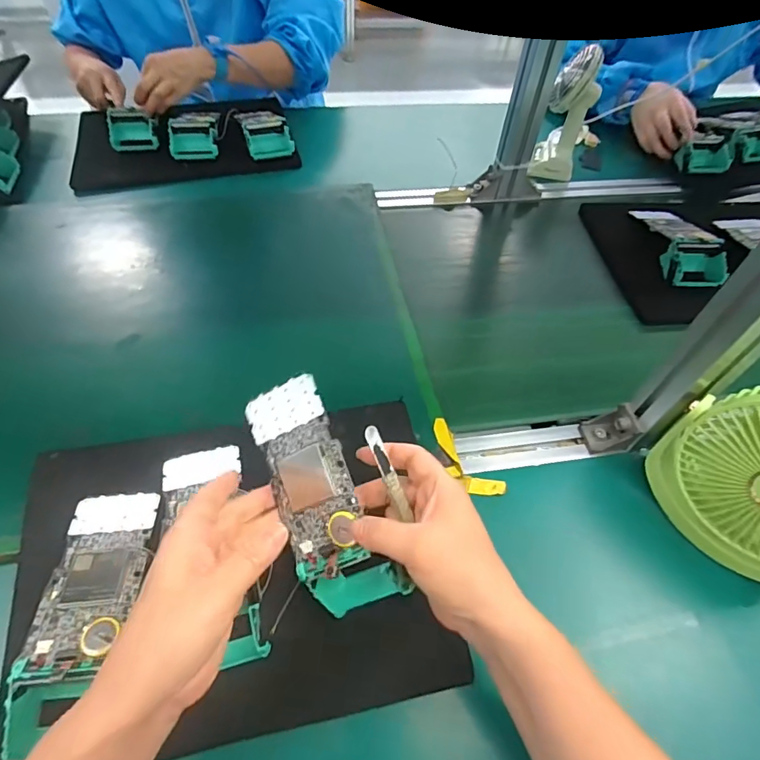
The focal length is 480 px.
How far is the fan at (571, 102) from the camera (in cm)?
73.5
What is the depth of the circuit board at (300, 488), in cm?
35.2
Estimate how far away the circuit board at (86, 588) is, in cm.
36.2
